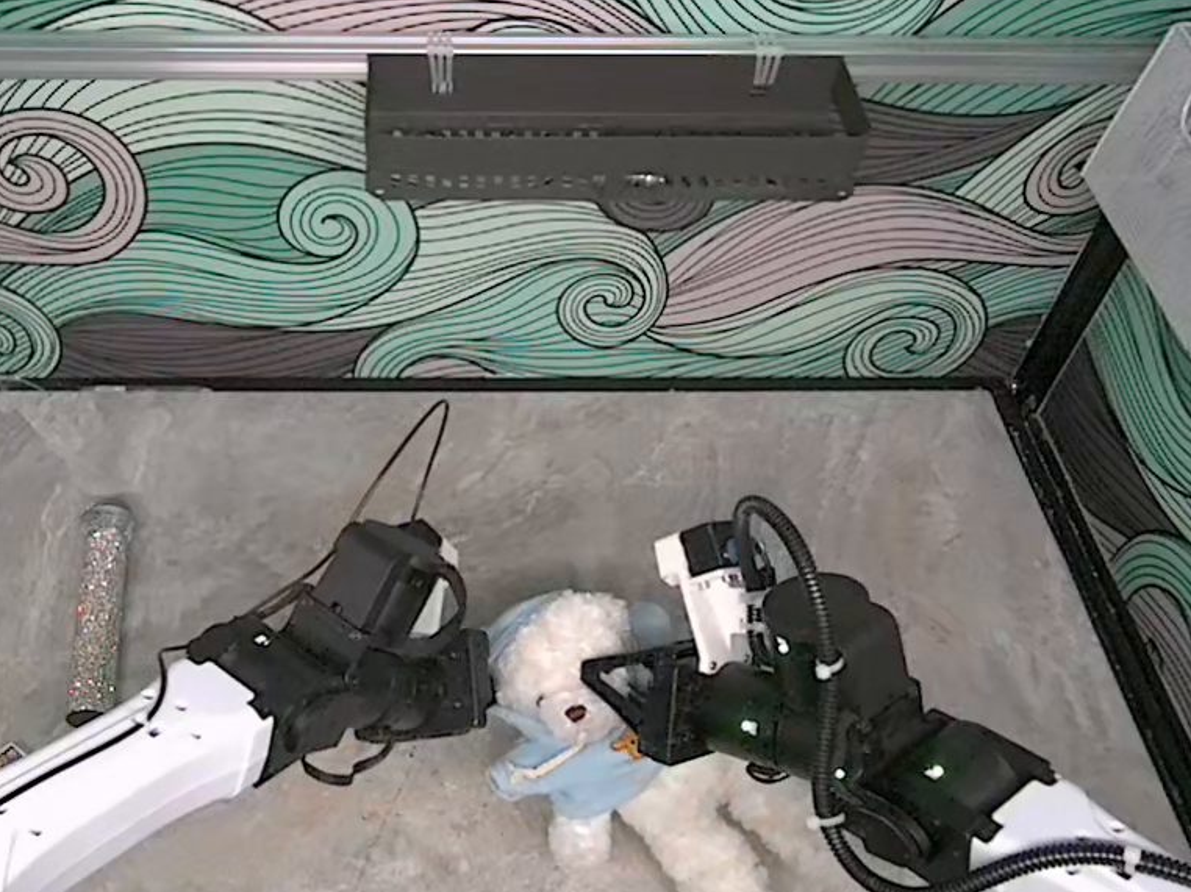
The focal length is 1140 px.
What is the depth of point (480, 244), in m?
1.136
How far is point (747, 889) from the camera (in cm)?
81.5
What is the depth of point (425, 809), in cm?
92.7
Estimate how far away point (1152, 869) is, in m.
0.507
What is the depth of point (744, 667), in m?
0.696
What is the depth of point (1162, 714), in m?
1.036
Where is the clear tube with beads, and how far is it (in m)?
(103, 528), 1.055 m
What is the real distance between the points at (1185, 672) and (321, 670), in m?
0.855
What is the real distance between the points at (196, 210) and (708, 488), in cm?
58.0
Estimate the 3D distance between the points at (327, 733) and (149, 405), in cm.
68.1
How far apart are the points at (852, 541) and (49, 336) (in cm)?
86.4
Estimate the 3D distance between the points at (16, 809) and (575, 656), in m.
0.400
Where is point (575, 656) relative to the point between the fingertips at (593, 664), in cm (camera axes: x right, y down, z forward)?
-1.3, -0.7, -1.3
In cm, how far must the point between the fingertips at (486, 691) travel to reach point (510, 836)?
14.9
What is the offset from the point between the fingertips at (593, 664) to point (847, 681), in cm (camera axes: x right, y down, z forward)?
10.4, -2.4, -20.2
